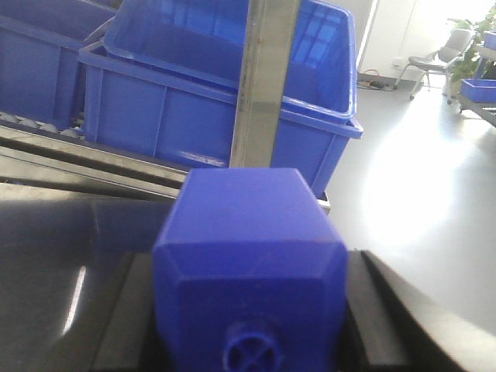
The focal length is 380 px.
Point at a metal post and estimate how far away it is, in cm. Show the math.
Location: (271, 23)
Opposite edges: (240, 79), (284, 86)
Apparent size = √((284 − 240)² + (86 − 79)²) = 45 px
Actual size ≈ 6.2 cm
Depth = focal length × actual size / apparent size = 380 × 6.2 / 45 = 52.4 cm
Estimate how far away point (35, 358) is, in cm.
36.5
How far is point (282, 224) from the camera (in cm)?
8.2
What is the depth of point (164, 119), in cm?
64.5
